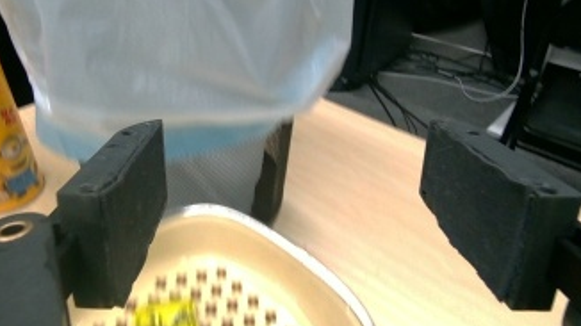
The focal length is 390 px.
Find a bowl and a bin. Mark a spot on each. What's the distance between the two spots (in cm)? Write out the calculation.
Bowl: at (319, 269), depth: about 19.4 cm
Bin: at (157, 18), depth: about 19.3 cm
Gap across the image: about 15.0 cm
Depth gap = 19.4 - 19.3 = 0.1 cm
Straight-line distance = sqrt(gap across the image^2 + depth gap^2) = sqrt(15.0^2 + 0.1^2) = 15.0 cm
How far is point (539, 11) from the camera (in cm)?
174.4
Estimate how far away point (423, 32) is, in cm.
237.4
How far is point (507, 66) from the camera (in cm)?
199.7
